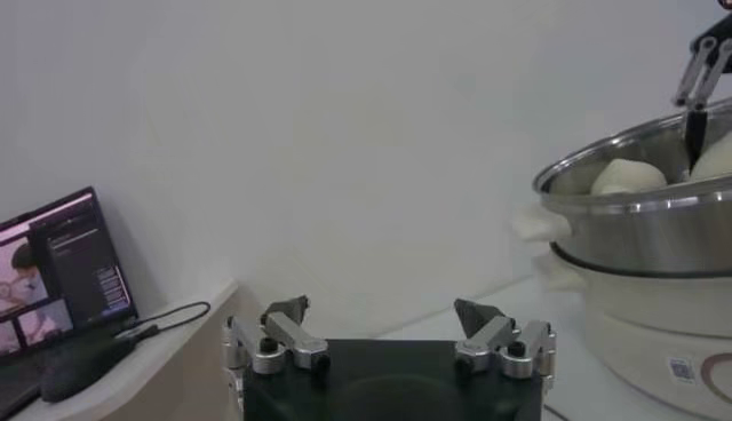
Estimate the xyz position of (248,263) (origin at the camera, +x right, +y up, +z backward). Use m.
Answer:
(-0.221, -0.096, -0.698)

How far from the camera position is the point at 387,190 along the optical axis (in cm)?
66.6

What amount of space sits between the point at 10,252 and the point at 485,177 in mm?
861

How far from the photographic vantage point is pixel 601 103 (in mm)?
623

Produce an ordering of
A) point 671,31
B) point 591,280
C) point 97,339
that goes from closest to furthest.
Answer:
point 591,280 < point 671,31 < point 97,339

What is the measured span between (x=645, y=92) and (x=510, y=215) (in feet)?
0.966

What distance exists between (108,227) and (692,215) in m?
0.805

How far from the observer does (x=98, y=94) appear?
657 millimetres

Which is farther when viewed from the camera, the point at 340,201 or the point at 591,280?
the point at 340,201

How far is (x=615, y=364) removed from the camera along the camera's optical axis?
0.390 m

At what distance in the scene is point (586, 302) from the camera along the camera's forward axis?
0.406 m

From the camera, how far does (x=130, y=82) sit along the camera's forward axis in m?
0.653

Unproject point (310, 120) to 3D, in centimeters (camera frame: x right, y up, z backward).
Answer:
(-9.9, 15.8, -65.3)

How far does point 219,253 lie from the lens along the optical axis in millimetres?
697

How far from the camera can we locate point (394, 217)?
67.4 centimetres

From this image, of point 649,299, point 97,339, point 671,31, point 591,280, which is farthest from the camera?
point 97,339

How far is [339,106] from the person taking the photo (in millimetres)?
647

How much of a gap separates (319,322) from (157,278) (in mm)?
318

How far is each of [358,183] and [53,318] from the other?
0.609 metres

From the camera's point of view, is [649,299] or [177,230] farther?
[177,230]

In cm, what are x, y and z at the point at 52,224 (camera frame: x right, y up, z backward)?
(-56.4, -2.3, -66.5)

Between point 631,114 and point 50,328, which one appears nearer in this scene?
point 631,114

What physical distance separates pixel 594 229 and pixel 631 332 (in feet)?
0.357
